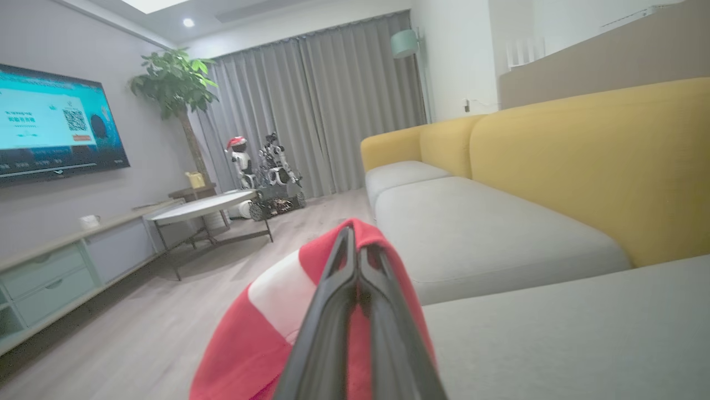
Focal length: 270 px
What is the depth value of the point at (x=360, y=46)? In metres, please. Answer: 3.50
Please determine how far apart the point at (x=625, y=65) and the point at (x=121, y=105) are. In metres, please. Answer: 3.56
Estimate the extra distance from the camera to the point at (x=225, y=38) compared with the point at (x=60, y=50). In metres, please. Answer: 1.52
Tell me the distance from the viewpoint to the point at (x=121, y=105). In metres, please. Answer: 2.46
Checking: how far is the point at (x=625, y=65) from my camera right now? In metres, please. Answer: 0.88
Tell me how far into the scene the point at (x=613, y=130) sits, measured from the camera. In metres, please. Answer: 0.67
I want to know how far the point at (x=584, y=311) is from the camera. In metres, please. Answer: 0.40
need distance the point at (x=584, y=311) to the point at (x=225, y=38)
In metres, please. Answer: 4.39
